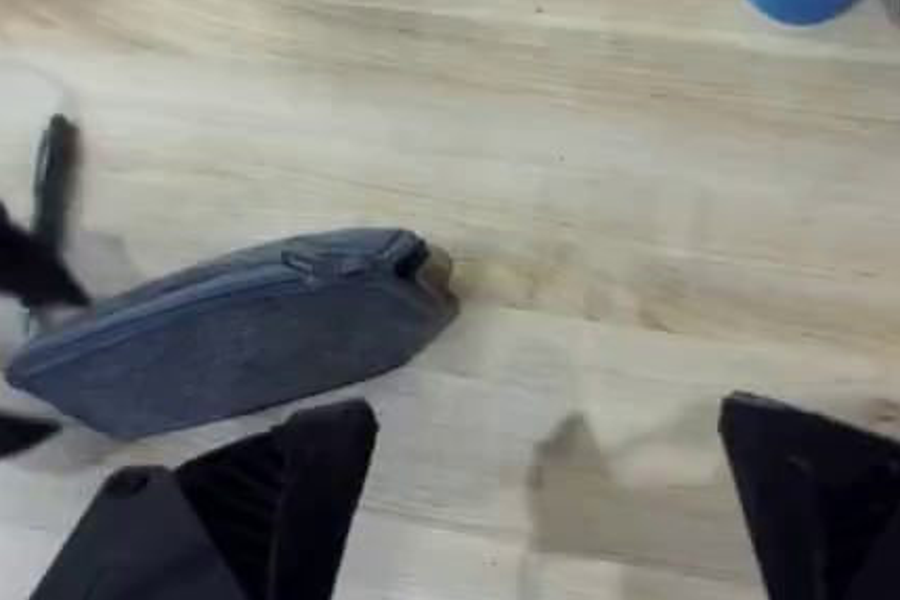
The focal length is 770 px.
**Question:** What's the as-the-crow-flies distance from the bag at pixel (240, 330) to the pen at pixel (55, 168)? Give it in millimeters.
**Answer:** My estimate is 215 mm.

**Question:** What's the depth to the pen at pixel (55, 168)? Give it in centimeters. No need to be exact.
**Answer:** 50 cm, roughly.

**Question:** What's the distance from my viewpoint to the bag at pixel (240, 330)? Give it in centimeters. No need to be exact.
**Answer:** That's 41 cm.

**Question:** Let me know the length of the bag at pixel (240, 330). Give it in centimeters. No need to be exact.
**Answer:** I'd say 24 cm.

